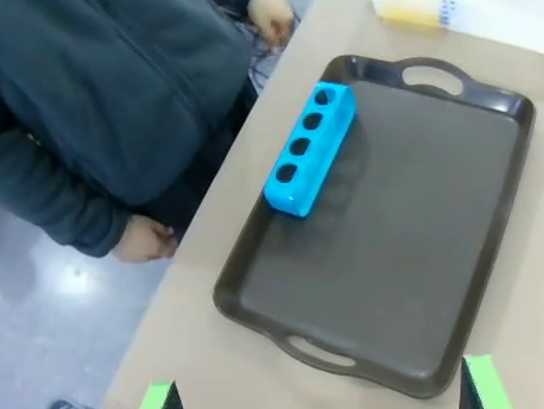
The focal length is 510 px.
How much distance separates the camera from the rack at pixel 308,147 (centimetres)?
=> 60.7 cm
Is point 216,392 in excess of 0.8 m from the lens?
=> No
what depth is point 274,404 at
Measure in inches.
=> 21.0 in
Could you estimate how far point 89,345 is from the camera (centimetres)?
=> 166.9 cm
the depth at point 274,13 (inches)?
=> 29.9 in
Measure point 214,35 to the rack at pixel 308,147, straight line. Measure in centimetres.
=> 20.7 cm
